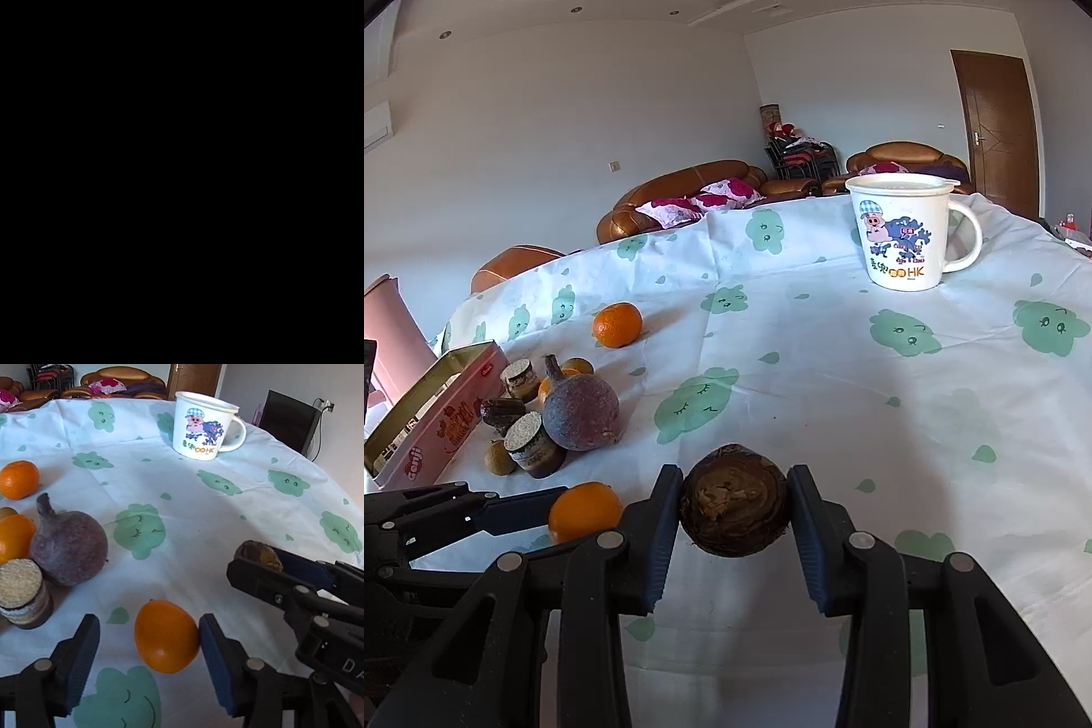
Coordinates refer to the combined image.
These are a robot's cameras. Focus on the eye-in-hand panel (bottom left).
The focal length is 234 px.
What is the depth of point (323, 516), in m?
0.245
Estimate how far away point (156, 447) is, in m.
0.337
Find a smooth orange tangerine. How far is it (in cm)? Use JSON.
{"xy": [166, 636], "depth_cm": 9.9}
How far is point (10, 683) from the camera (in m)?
0.064
